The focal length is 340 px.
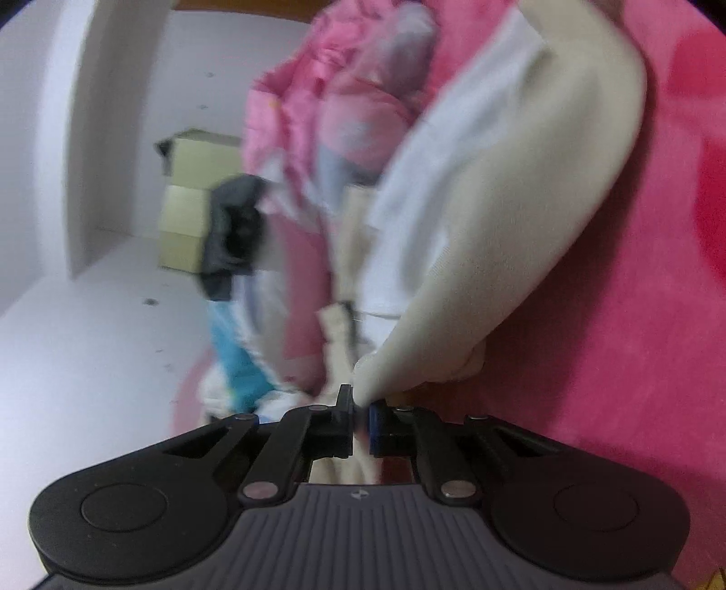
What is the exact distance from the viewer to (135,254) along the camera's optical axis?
2.383 m

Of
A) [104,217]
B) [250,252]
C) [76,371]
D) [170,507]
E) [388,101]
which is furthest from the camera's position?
[104,217]

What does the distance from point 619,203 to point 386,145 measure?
42.7cm

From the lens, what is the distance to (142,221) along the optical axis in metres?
2.513

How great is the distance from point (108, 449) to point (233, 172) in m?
1.851

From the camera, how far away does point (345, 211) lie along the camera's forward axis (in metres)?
0.526

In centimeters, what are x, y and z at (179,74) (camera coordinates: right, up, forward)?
(-141.1, 184.0, 183.5)

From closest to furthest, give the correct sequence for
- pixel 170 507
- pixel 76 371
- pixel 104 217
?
pixel 170 507, pixel 76 371, pixel 104 217

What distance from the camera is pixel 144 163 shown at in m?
2.216

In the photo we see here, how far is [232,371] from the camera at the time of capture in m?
0.855

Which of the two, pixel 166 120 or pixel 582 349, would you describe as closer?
pixel 582 349

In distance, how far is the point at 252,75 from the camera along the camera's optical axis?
1.944 metres

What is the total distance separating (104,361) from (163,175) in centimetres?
164.2

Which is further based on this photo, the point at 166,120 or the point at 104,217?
the point at 104,217

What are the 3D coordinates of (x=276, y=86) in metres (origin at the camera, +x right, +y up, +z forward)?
(-0.236, 0.623, 0.759)

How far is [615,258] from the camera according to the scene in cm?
10.7

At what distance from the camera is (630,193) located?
0.099m

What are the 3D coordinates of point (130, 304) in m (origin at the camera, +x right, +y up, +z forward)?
(-1.593, 0.061, 1.938)

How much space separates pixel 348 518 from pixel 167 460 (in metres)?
0.043

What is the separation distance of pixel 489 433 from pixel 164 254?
2.742 m

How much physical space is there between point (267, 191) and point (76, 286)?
7.514ft

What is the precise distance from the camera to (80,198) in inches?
67.02

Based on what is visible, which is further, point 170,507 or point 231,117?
point 231,117
